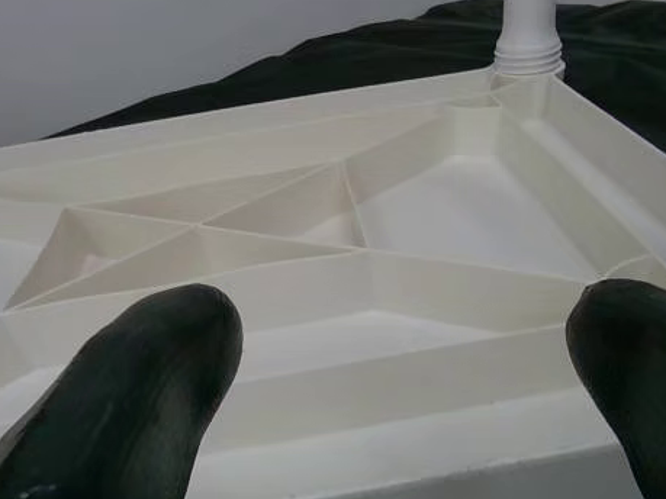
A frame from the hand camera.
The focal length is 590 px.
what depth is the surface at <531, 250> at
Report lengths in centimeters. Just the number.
26.1
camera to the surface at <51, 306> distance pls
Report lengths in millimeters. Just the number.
218
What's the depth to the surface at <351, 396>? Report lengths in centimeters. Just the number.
16.8
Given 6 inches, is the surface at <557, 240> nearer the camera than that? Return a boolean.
false
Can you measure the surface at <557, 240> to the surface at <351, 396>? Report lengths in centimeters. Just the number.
14.5
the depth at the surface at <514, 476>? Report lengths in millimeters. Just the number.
150
